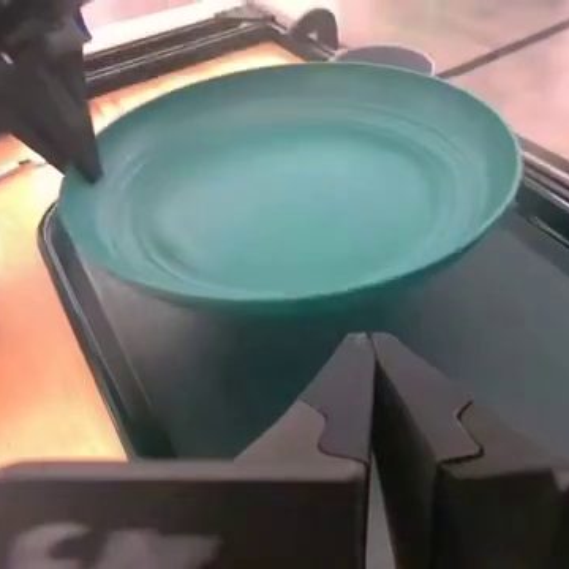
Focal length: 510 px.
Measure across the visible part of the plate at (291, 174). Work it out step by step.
Actual span ≈ 24.4 cm
Edge pixels: (62, 222), (517, 146)
Span in pixels = √((517 - 62)² + (222 - 146)²) = 461 px
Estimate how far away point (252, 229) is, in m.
0.306
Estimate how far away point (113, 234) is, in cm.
27.9
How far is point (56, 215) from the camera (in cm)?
40.6
